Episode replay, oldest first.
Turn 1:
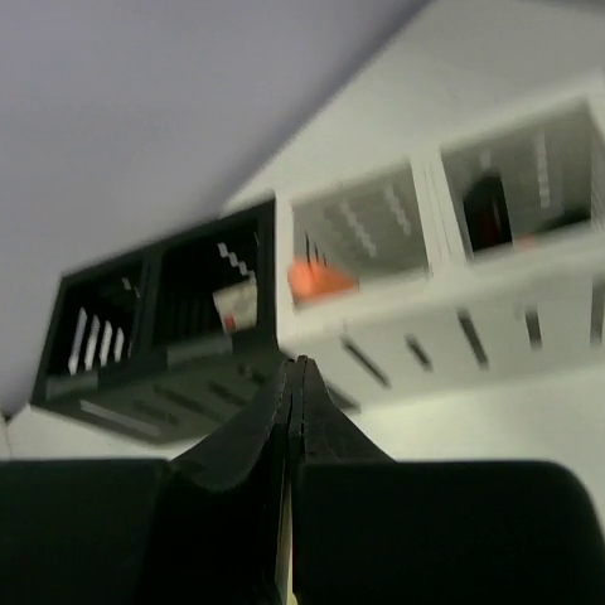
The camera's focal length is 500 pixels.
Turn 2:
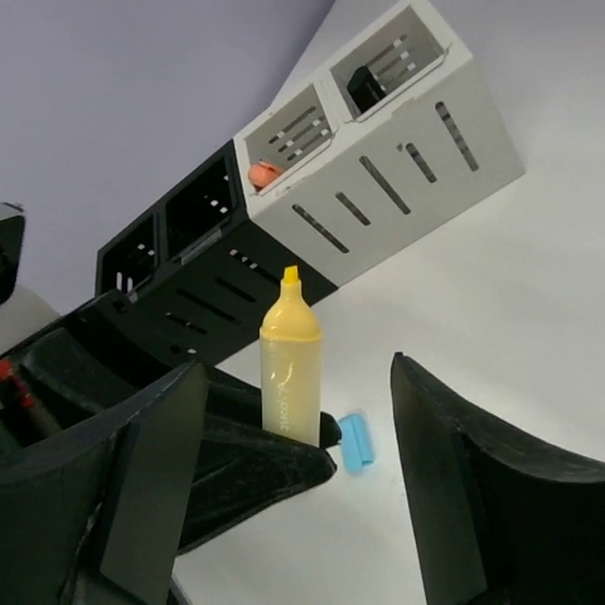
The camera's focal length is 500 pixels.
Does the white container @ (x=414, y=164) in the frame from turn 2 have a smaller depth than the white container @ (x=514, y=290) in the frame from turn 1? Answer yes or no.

No.

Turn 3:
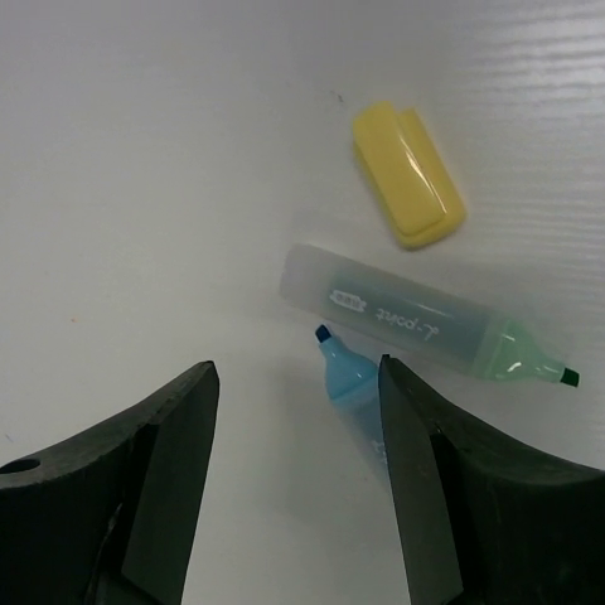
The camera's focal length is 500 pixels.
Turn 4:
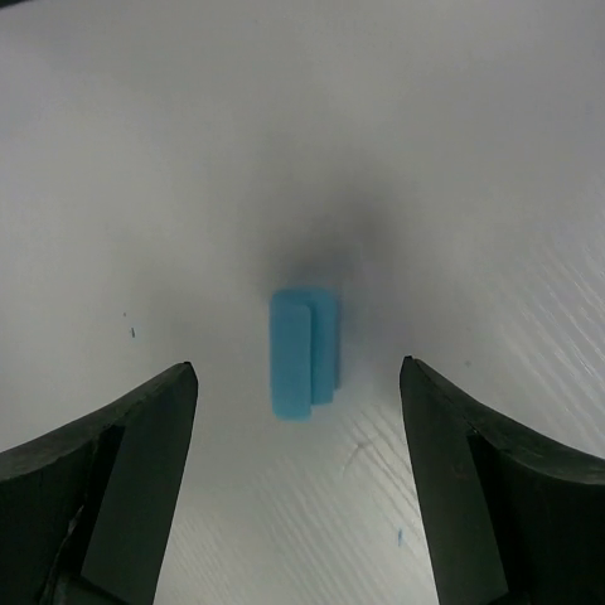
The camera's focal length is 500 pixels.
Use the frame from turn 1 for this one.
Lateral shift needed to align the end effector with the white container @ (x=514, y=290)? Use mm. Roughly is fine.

Right: 96 mm.

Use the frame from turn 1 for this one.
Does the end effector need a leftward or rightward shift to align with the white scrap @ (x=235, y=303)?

Left.

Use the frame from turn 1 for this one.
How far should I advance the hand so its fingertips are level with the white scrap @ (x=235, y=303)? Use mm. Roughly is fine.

Approx. 149 mm.

